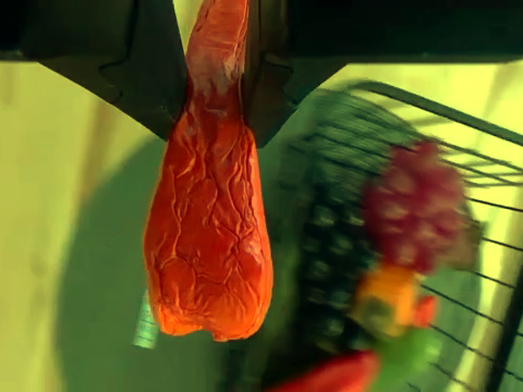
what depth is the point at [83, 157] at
0.235 m
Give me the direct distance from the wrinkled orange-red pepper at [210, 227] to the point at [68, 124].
0.201 m
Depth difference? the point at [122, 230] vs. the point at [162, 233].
0.173 m
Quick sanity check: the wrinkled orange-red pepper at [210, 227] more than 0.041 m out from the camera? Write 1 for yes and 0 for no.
1
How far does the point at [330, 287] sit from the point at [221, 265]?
0.182 m
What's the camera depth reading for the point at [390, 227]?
0.238 m
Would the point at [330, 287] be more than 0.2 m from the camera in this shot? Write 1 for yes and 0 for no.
1
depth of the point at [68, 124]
0.229 m
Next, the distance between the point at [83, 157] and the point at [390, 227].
0.213 m
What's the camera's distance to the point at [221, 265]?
0.073 m
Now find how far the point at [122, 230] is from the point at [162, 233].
0.191 m
